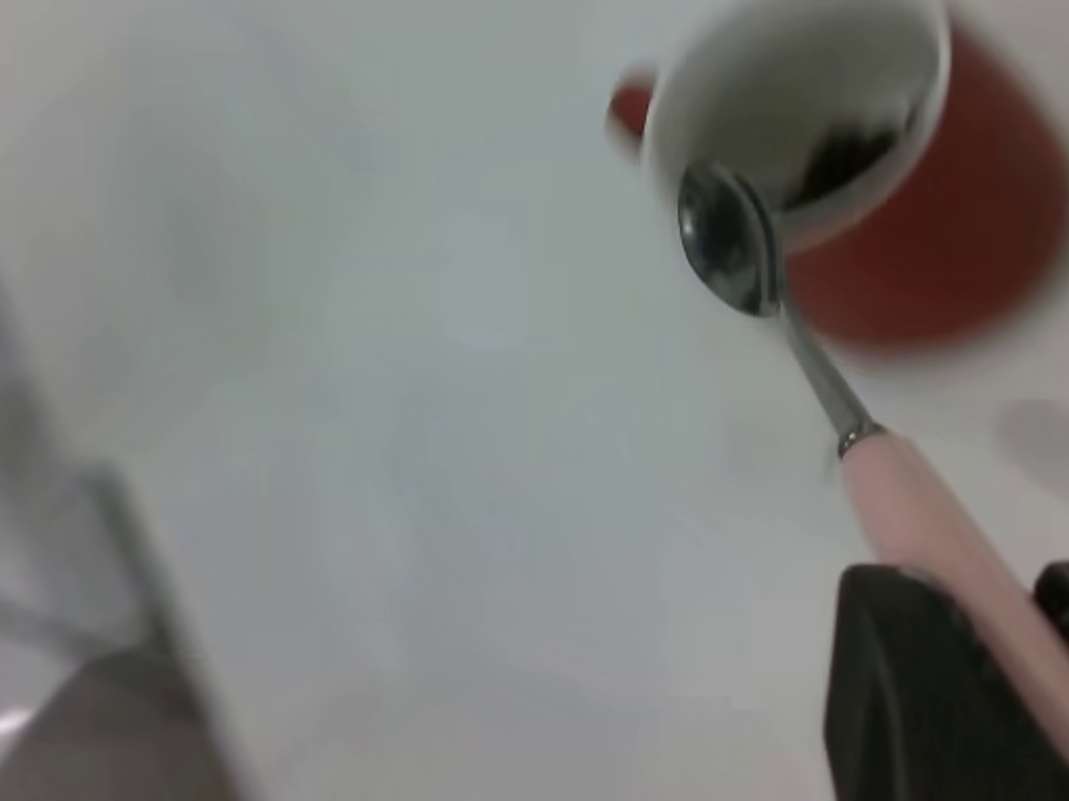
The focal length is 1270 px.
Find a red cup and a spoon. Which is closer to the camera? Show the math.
Red cup: pixel (915, 256), depth ≈ 30.3 cm
Spoon: pixel (739, 237), depth ≈ 20.5 cm
Compare the depths: 20.5 < 30.3
Closer to the camera: spoon
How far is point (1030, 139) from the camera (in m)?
0.320
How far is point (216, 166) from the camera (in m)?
0.609
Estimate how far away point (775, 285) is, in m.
0.202
